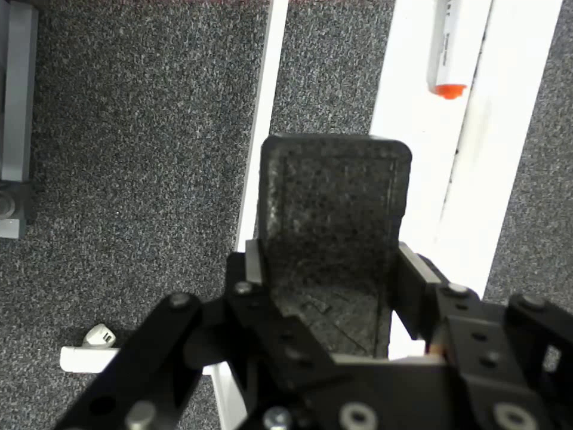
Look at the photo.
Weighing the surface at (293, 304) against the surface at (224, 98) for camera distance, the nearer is the surface at (293, 304).
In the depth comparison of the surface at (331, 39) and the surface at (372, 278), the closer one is the surface at (372, 278).
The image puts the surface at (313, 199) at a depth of 5.9 inches.
